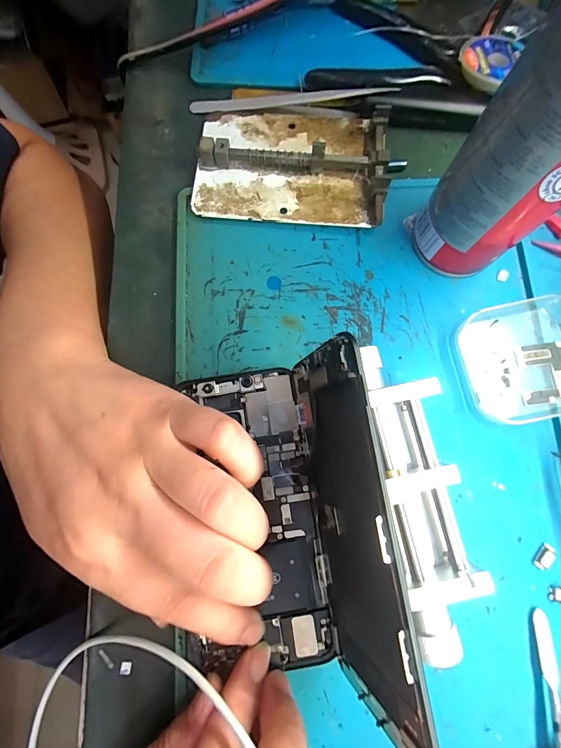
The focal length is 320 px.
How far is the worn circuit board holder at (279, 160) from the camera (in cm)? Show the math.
Edge pixels: (197, 163), (390, 175)
True span: about 11.9 cm
Span in pixels = sqrt((390 - 197)^2 + (175 - 163)^2) = 193 px
Distance = focal length * true span / span in pixels = 320 * 11.9 / 193 = 19.7 cm
